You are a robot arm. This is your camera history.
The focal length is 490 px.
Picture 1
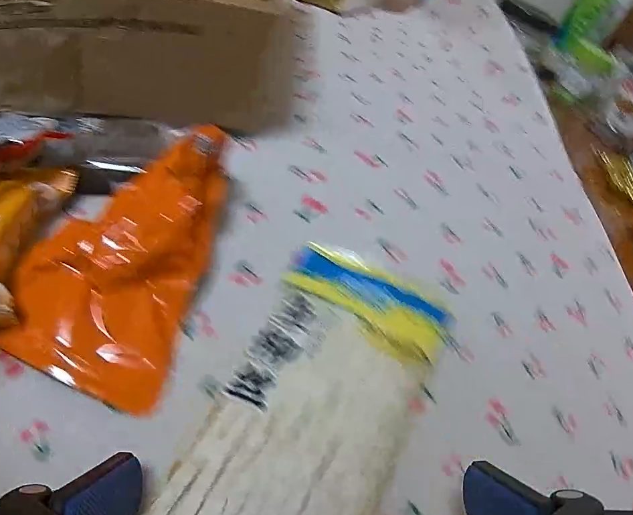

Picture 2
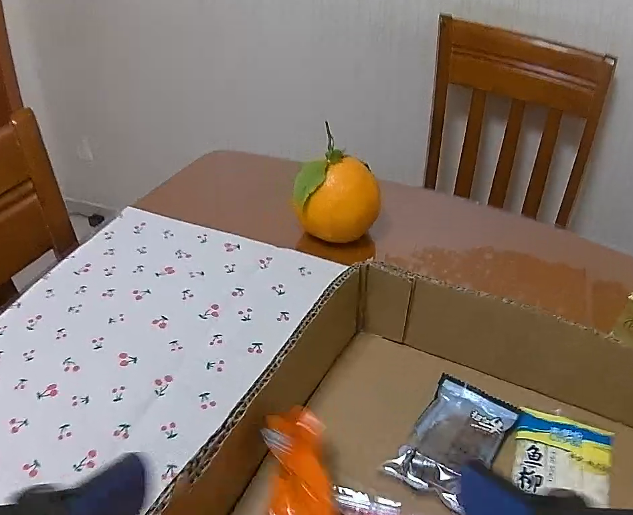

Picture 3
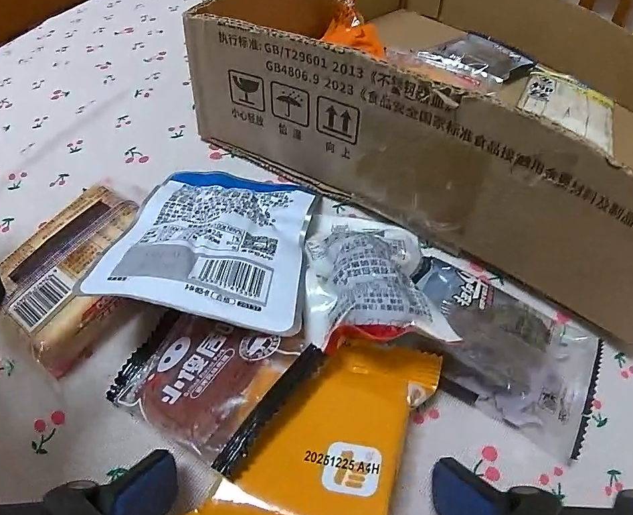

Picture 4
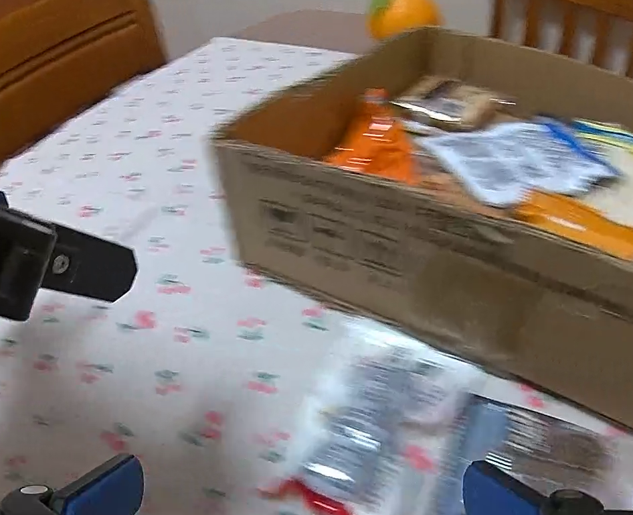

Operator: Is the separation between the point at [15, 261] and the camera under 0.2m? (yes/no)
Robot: yes
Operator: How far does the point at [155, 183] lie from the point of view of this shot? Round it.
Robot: approximately 0.33m
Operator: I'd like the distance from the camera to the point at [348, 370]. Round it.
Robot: approximately 0.21m
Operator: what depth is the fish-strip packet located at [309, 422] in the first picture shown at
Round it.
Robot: approximately 0.17m
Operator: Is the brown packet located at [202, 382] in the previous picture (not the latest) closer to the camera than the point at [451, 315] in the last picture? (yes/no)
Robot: yes
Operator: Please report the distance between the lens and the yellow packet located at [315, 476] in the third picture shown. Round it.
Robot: approximately 0.13m
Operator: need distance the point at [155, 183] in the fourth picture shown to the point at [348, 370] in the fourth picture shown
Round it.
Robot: approximately 0.20m
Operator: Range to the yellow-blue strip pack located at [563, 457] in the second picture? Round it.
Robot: approximately 0.25m
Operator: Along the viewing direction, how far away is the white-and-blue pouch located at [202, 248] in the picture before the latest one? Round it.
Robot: approximately 0.17m
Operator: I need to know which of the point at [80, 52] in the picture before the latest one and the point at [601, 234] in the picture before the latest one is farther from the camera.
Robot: the point at [80, 52] in the picture before the latest one
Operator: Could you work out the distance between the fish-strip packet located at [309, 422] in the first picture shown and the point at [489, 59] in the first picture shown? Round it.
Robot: approximately 0.41m
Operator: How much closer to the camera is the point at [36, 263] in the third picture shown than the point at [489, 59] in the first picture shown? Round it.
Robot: 0.26m
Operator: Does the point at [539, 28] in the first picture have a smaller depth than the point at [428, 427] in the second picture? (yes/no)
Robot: no
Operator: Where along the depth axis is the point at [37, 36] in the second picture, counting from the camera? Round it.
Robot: approximately 1.51m
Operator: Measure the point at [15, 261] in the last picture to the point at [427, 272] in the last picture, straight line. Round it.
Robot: approximately 0.15m
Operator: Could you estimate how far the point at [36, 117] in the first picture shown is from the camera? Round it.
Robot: approximately 0.25m
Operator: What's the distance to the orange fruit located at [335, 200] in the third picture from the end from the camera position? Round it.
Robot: approximately 0.43m
